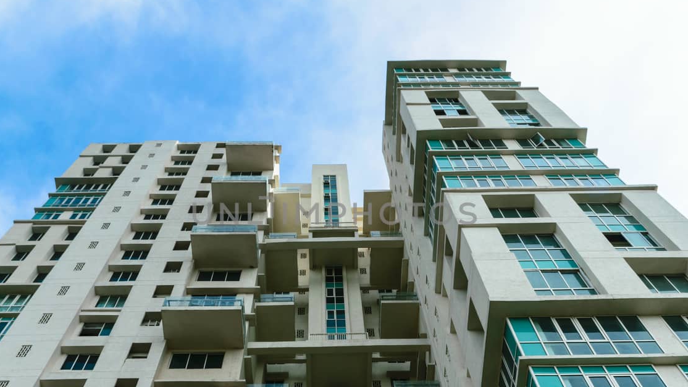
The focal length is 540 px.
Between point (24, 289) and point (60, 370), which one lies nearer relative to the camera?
point (60, 370)

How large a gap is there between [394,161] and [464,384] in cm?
2841

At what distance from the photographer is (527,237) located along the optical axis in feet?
85.9

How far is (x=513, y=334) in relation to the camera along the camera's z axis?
1999 cm

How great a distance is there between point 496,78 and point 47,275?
39.9 m

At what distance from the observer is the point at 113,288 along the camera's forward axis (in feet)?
110

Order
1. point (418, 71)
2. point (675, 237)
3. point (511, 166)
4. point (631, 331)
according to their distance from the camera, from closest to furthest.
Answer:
point (631, 331)
point (675, 237)
point (511, 166)
point (418, 71)

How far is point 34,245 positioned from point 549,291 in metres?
36.1

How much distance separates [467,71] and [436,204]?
23425mm

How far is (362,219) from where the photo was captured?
191ft

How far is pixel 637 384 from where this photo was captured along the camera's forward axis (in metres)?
17.8

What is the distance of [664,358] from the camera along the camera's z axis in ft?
61.1

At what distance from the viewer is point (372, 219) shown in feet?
174

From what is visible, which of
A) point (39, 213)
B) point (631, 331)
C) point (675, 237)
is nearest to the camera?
point (631, 331)

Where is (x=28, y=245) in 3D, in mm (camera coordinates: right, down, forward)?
(-23525, 3867, 39693)

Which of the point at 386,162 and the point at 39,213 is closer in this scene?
the point at 39,213

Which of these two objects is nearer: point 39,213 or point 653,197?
point 653,197

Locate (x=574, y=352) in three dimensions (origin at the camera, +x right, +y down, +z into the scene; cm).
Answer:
(819, 567, 1928)

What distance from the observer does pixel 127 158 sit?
5171 cm

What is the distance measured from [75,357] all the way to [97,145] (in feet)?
102

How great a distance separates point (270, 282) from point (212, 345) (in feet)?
41.8

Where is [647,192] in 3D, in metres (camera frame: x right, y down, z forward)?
(16.33, -0.05, 29.58)

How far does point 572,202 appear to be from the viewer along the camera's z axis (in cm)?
2821
